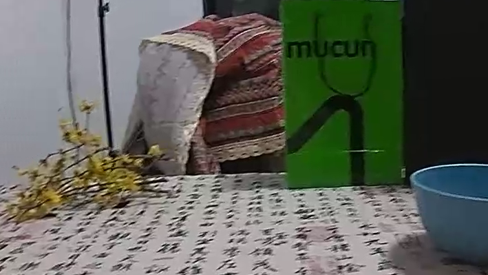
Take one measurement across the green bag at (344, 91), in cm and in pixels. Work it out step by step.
Actual span ~ 17.2 cm
Opposite edges: (283, 93), (401, 90)
Span in the image = sqrt((401 - 283)**2 + (93 - 90)**2) = 118 px
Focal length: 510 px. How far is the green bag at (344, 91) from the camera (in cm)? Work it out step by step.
Depth = focal length * actual span / span in the image = 510 * 17.2 / 118 = 74.3 cm
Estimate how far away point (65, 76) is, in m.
2.094
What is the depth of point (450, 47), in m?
0.653
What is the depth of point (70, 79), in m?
2.126
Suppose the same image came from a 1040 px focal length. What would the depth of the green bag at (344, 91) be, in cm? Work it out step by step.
Depth = focal length * actual span / span in the image = 1040 * 17.2 / 118 = 151.6 cm
